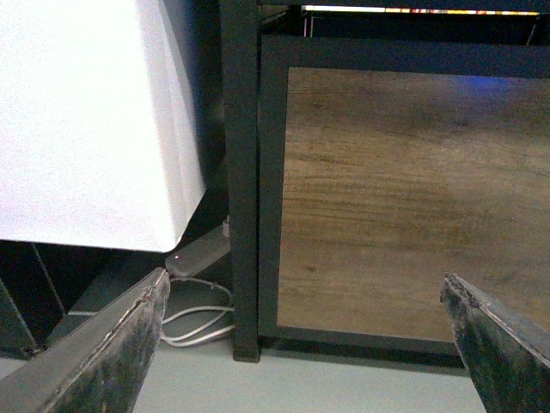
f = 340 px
Do you think the wood panel at pixel (412, 198) or the spot at (361, 302) is closer to the camera?
[a] the wood panel at pixel (412, 198) [b] the spot at (361, 302)

a

The spot at (338, 137) further away than the spot at (516, 399)?
[a] No [b] Yes

b

how far is the wood panel at pixel (412, 198) from the spot at (376, 151) in real life
[a] 8 cm [b] 5 cm [c] 13 cm

a

The spot at (401, 155) from the spot at (516, 399), distance?
[a] 33 cm [b] 7 cm [c] 16 cm

a

Distance of the spot at (361, 302) relative to the spot at (394, 106)?
[a] 50 cm [b] 10 cm [c] 17 cm [d] 29 cm

d

Measure the straight-line distance from the spot at (338, 137) to the spot at (244, 86).
[a] 31 cm [b] 11 cm [c] 7 cm [d] 19 cm

b

camera to the spot at (244, 86) distance pls
[a] 35 cm [b] 22 cm [c] 56 cm

a

depth of the spot at (401, 155)
[a] 81 cm [b] 38 cm

b

